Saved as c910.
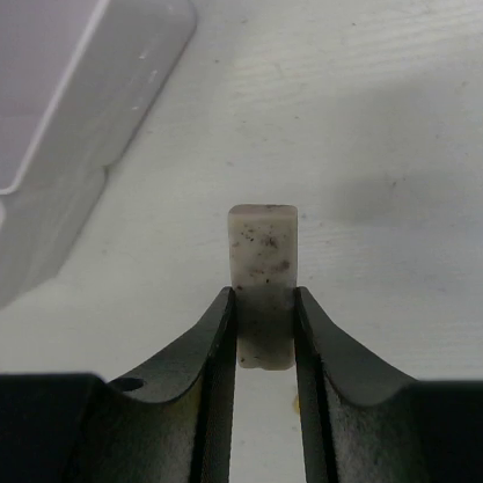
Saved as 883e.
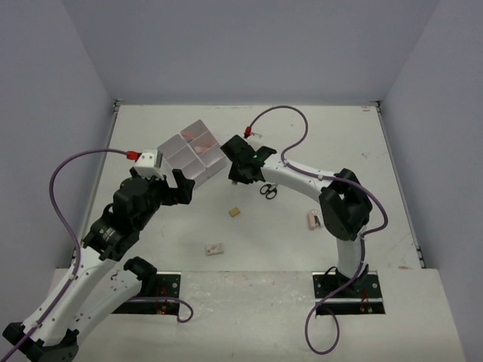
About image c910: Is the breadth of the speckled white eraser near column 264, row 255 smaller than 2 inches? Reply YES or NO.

YES.

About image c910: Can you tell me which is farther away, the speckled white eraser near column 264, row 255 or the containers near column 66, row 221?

The containers.

